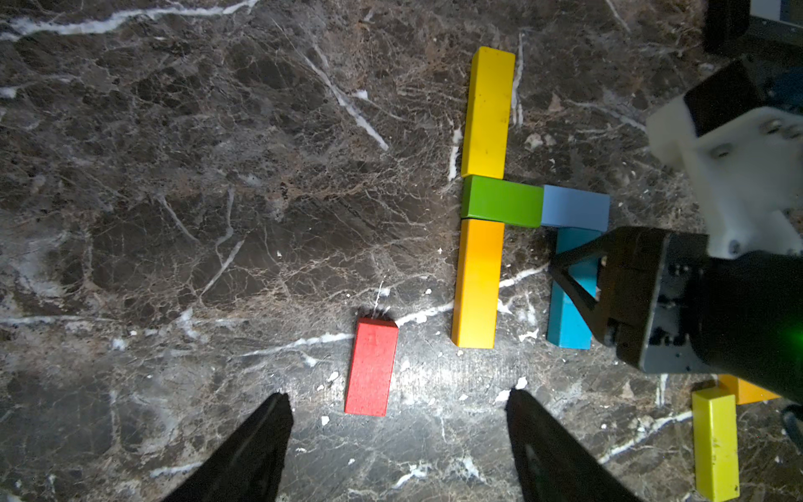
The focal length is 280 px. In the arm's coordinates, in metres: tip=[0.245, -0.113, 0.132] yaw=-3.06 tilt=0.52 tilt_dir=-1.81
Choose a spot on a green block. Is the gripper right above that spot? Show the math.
Green block: pixel (499, 202)
Spot straight below the gripper: (368, 323)
Error right in the image ≈ 0.098 m
Error up in the image ≈ 0.082 m
Image right, in the arm's axes = (cos(yaw), sin(yaw)) = (cos(-3.06), sin(-3.06)) = (-0.997, -0.082)
Image up, in the arm's axes = (-sin(yaw), cos(yaw)) = (0.082, -0.997)
Move = error right × image right + error up × image up = 0.098 × (-0.997, -0.082) + 0.082 × (0.082, -0.997) = (-0.091, -0.090) m
Goal = tip + move = (0.245, -0.113) + (-0.091, -0.090) = (0.154, -0.203) m
Distance to move = √((-0.091)² + (-0.090)²) = 0.128 m
Lined up (within 0.02 m)? 0.128 ≥ 0.02, so no
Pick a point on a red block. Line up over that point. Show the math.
Red block: pixel (372, 366)
Spot straight below the gripper: (368, 323)
Error right in the image ≈ 0.002 m
Error up in the image ≈ -0.028 m
Image right, in the arm's axes = (cos(yaw), sin(yaw)) = (cos(-3.06), sin(-3.06)) = (-0.997, -0.082)
Image up, in the arm's axes = (-sin(yaw), cos(yaw)) = (0.082, -0.997)
Move = error right × image right + error up × image up = 0.002 × (-0.997, -0.082) + (-0.028) × (0.082, -0.997) = (-0.004, 0.028) m
Goal = tip + move = (0.245, -0.113) + (-0.004, 0.028) = (0.241, -0.085) m
Distance to move = √((-0.004)² + 0.028²) = 0.028 m
Already lined up (within 0.02 m)? 0.028 ≥ 0.02, so no
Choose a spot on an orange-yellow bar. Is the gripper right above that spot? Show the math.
Orange-yellow bar: pixel (478, 282)
Spot straight below the gripper: (368, 323)
Error right in the image ≈ 0.082 m
Error up in the image ≈ 0.025 m
Image right, in the arm's axes = (cos(yaw), sin(yaw)) = (cos(-3.06), sin(-3.06)) = (-0.997, -0.082)
Image up, in the arm's axes = (-sin(yaw), cos(yaw)) = (0.082, -0.997)
Move = error right × image right + error up × image up = 0.082 × (-0.997, -0.082) + 0.025 × (0.082, -0.997) = (-0.080, -0.032) m
Goal = tip + move = (0.245, -0.113) + (-0.080, -0.032) = (0.165, -0.145) m
Distance to move = √((-0.080)² + (-0.032)²) = 0.086 m
Lined up (within 0.02 m)? 0.086 ≥ 0.02, so no
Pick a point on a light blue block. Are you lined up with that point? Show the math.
Light blue block: pixel (574, 207)
Spot straight below the gripper: (368, 323)
Error right in the image ≈ 0.162 m
Error up in the image ≈ 0.080 m
Image right, in the arm's axes = (cos(yaw), sin(yaw)) = (cos(-3.06), sin(-3.06)) = (-0.997, -0.082)
Image up, in the arm's axes = (-sin(yaw), cos(yaw)) = (0.082, -0.997)
Move = error right × image right + error up × image up = 0.162 × (-0.997, -0.082) + 0.080 × (0.082, -0.997) = (-0.155, -0.093) m
Goal = tip + move = (0.245, -0.113) + (-0.155, -0.093) = (0.090, -0.206) m
Distance to move = √((-0.155)² + (-0.093)²) = 0.181 m
Lined up (within 0.02 m)? 0.181 ≥ 0.02, so no
